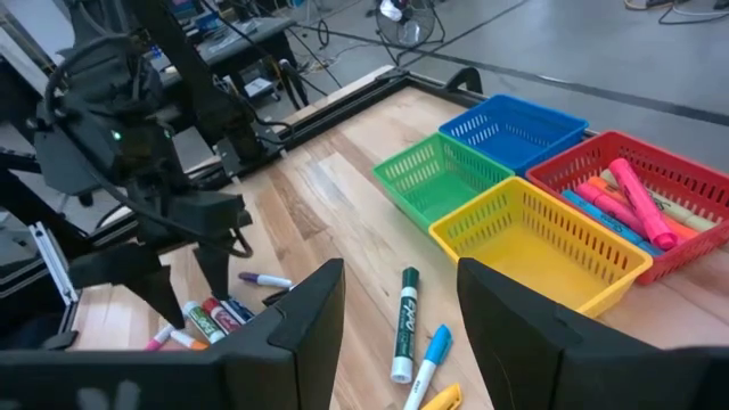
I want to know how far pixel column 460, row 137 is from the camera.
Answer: 53.2 cm.
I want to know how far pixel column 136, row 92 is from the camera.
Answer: 34.4 cm.
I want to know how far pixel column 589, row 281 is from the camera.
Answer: 33.0 cm.
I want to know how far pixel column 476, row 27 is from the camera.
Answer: 363.4 cm.
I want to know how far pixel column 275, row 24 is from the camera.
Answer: 116.8 cm.
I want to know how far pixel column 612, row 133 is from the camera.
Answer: 39.4 cm.
